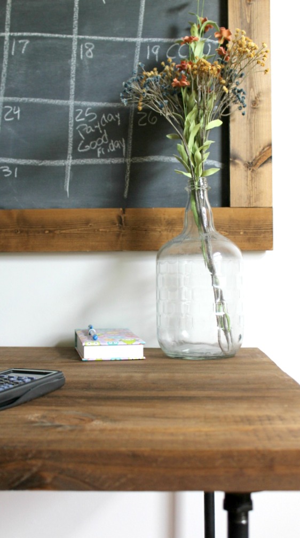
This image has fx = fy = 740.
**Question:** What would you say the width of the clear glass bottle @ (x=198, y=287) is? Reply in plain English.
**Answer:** Width-wise, the clear glass bottle @ (x=198, y=287) comes in at 0.5 ft.

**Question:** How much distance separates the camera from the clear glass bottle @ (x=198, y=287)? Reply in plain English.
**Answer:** Looking through the camera, the clear glass bottle @ (x=198, y=287) is about 4.4 ft away.

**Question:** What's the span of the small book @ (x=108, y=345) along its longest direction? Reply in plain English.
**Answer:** The overall length of the small book @ (x=108, y=345) works out to 0.4 ft.

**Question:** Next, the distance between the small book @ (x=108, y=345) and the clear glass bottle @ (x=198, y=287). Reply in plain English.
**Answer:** Straight-line distance, the small book @ (x=108, y=345) to the clear glass bottle @ (x=198, y=287): 0.7 ft.

